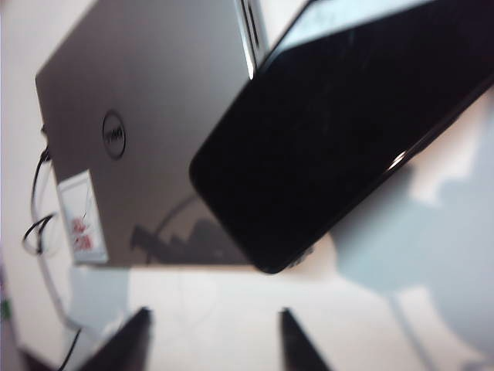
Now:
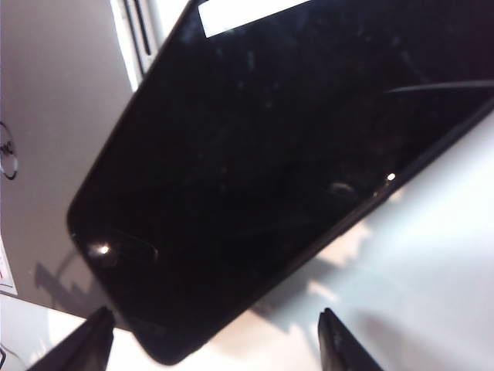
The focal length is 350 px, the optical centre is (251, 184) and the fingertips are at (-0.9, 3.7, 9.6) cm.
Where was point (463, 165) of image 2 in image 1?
out of view
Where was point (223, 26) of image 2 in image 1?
[332, 24]
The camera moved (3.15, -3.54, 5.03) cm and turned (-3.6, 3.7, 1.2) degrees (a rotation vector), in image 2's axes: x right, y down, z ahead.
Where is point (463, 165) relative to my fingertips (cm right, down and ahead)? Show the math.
In image 1: out of view, so can't triangulate
Estimated depth ≈ 9.0 cm
Right of the camera = (x − centre x) × depth ÷ focal length = (463 − 251) × 9.0 ÷ 350 = 5.5 cm
Down from the camera = (y − centre y) × depth ÷ focal length = (165 − 184) × 9.0 ÷ 350 = -0.5 cm
Offset = (right, down, depth) − fingertips = (5.5, -0.5, 9.0) − (-0.9, 3.7, 9.6) = (6.4, -4.2, -0.6) cm
If I closed now, would that point be between the fingertips? no
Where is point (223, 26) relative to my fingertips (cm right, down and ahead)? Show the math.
In image 1: (332, 24)
Lens distortion: small
Corrected for the turn = (332, 24) rotated by (3.6, -3.7, -1.2) degrees = (307, -3)
Shift in x = 307 − 223 = 84 px
Pixels from centre = 307 − 251 = 56 px
Depth = (focal length × move right − pixels from centre × move ahead) ÷ shift = (350 × 3.15 − 56 × 5.03) ÷ 84 = (1102.5 − 281.68) ÷ 84 = 820.82 ÷ 84 = 9.8 cm
Right of the camera = (x − centre x) × depth ÷ focal length = (223 − 251) × 9.8 ÷ 350 = -0.8 cm
Down from the camera = (y − centre y) × depth ÷ focal length = (26 − 184) × 9.8 ÷ 350 = -4.4 cm
Offset = (right, down, depth) − fingertips = (-0.8, -4.4, 9.8) − (-0.9, 3.7, 9.6) = (0.1, -8.1, 0.2) cm
If I closed now, would that point be between the fingertips? no
